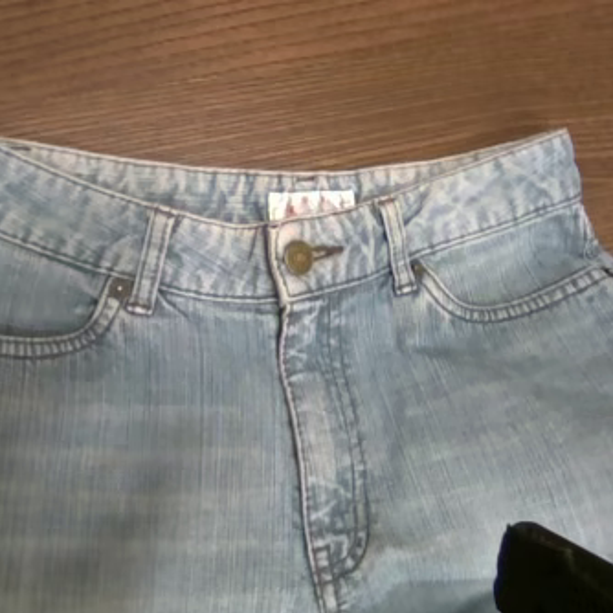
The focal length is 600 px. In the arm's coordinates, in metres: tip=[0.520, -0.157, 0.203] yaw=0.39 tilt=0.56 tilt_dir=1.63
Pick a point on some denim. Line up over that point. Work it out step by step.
Denim: pixel (219, 450)
Going straight down, the gripper lands at: (133, 429)
Error right in the image ≈ 0.043 m
Error up in the image ≈ -0.010 m
Image right, in the arm's axes = (cos(yaw), sin(yaw)) = (cos(0.39), sin(0.39)) = (0.925, 0.380)
Image up, in the arm's axes = (-sin(yaw), cos(yaw)) = (-0.380, 0.925)
Move = error right · image right + error up · image up = 0.043 · (0.925, 0.380) + (-0.010) · (-0.380, 0.925) = (0.044, 0.007) m
New position = tip + move = (0.520, -0.157) + (0.044, 0.007) = (0.564, -0.150) m
Distance to move = √(0.044² + 0.007²) = 0.045 m
Lined up to begin with (within 0.02 m)? 0.045 ≥ 0.02, so no
